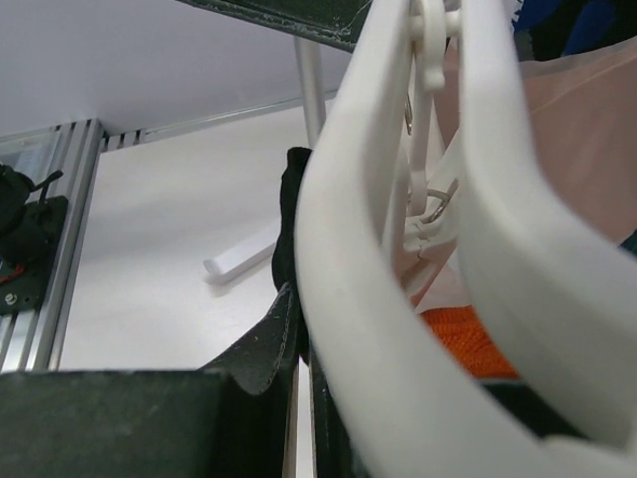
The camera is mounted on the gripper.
Of the spot at pixel (x=204, y=458) and the spot at pixel (x=15, y=0), the one farther from the camera is the spot at pixel (x=15, y=0).
The distance between the lens and the spot at pixel (x=89, y=229) is 614 mm.
Of the spot at pixel (x=162, y=281) and the spot at pixel (x=193, y=189), the one in front from the camera's view is the spot at pixel (x=162, y=281).
The nearer to the camera, of the spot at pixel (x=301, y=438) and the spot at pixel (x=186, y=247), is the spot at pixel (x=301, y=438).
The straight-line distance between the spot at pixel (x=193, y=189) and the spot at pixel (x=162, y=281) is 160 mm.
